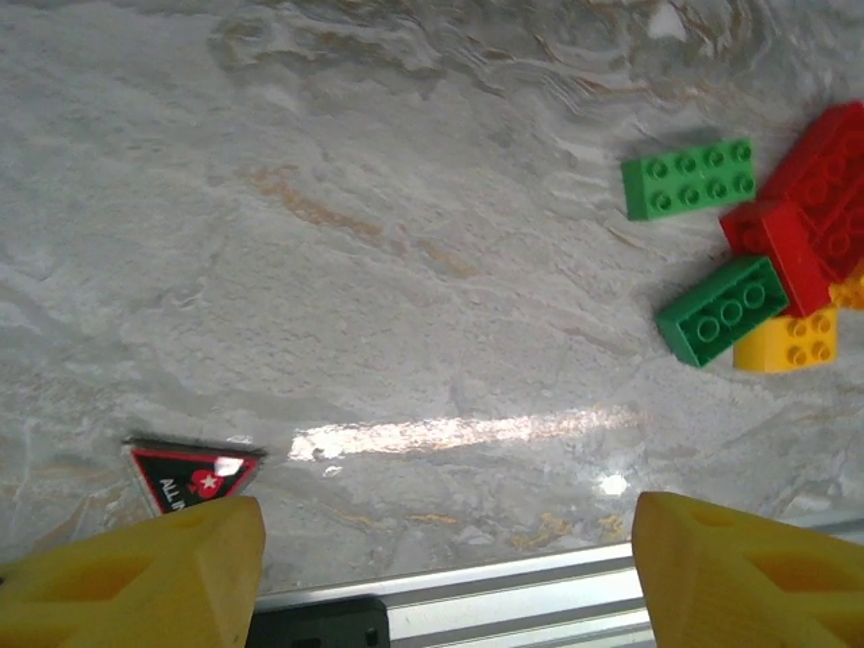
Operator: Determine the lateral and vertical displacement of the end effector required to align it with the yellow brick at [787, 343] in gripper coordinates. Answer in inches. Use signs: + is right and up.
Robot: 7.6, -2.6
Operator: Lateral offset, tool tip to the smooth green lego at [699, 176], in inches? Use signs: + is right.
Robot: 5.1
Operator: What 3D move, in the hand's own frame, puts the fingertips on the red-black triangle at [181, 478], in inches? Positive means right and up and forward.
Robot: -5.1, -4.2, 5.1
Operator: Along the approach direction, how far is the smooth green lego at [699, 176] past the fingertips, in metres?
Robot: 0.209
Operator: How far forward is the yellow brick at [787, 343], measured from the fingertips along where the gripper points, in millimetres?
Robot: 195
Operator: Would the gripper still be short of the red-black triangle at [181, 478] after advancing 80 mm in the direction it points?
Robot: Yes.
